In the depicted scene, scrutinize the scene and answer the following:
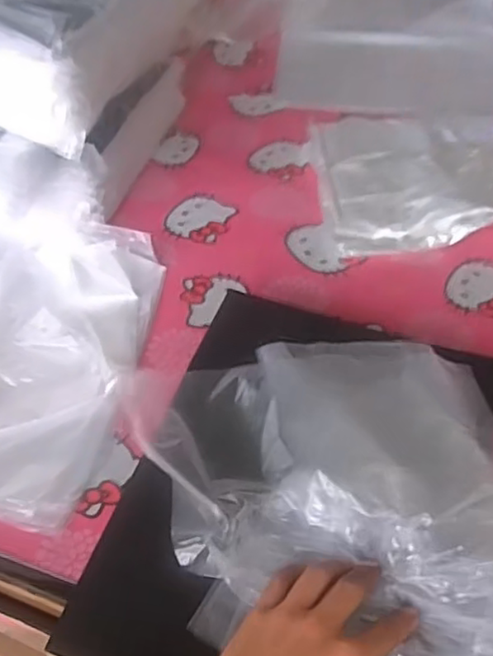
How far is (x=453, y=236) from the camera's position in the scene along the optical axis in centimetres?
81.1

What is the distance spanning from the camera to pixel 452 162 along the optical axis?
898 millimetres

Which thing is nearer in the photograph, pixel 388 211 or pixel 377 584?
pixel 377 584

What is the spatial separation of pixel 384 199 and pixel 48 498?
536 mm

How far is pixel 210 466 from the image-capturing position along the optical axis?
1.600 feet

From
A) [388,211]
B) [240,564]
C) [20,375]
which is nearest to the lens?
[240,564]

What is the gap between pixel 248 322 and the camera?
616mm

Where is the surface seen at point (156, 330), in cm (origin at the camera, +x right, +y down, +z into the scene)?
(-9.5, 0.8, 69.0)

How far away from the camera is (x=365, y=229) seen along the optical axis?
81.7 cm

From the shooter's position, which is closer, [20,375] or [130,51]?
[20,375]

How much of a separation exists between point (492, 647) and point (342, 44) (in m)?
0.961

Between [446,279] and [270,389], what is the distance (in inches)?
12.62

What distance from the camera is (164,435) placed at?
49.7 cm

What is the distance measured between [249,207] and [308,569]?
52.7 cm

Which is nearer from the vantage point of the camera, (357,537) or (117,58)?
(357,537)

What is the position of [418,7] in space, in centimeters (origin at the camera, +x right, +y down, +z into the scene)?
(25.1, -46.9, 124.1)

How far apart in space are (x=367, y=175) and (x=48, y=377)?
1.553ft

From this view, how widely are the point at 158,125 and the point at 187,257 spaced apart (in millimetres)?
241

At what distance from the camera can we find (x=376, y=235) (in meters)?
0.814

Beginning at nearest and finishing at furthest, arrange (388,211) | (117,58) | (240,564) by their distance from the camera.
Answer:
(240,564)
(117,58)
(388,211)

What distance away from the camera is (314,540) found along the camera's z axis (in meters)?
0.459

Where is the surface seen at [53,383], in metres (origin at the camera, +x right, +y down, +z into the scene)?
(-0.186, 0.054, 0.614)

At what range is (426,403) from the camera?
53.9cm
